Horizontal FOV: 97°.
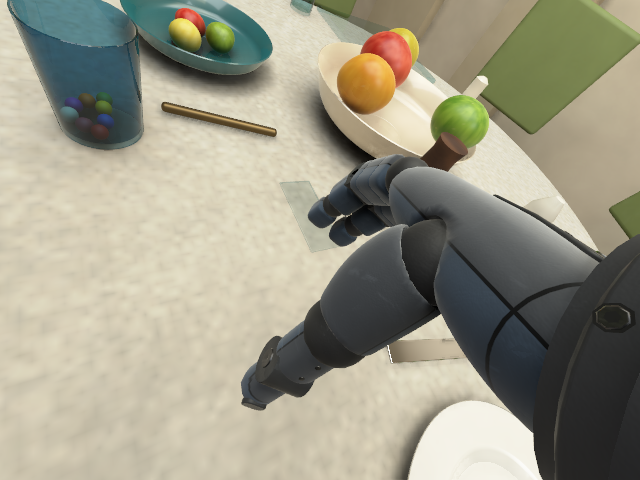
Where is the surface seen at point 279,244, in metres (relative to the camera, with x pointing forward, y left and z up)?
(0.385, 0.055, -0.006)

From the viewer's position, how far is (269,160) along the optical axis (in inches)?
18.41

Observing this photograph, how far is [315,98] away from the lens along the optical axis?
634 mm

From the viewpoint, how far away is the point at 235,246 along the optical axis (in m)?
0.358

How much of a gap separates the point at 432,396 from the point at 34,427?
0.382 meters

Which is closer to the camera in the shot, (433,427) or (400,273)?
(400,273)

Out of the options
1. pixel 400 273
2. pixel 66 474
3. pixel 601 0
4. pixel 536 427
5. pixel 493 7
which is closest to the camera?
pixel 536 427

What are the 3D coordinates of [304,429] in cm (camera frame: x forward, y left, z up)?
(27.9, 1.5, -18.6)

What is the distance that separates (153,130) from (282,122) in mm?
222

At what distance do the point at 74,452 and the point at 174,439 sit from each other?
67 millimetres

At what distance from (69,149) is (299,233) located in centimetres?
29.8

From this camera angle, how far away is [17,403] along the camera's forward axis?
0.215 m

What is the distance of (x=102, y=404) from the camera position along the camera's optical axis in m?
0.233

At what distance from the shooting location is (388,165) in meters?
0.120

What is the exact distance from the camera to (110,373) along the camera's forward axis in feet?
0.805

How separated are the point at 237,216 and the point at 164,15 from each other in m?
0.477

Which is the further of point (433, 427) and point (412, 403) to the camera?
point (412, 403)

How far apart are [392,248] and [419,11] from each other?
109.42 inches

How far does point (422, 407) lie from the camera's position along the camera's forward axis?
0.338 m

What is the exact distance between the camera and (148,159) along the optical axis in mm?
378

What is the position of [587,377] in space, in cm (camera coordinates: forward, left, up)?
(3.5, -3.3, -1.7)

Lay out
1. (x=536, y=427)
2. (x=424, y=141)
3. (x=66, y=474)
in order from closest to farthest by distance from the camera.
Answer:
1. (x=536, y=427)
2. (x=66, y=474)
3. (x=424, y=141)

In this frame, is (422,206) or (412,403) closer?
(422,206)
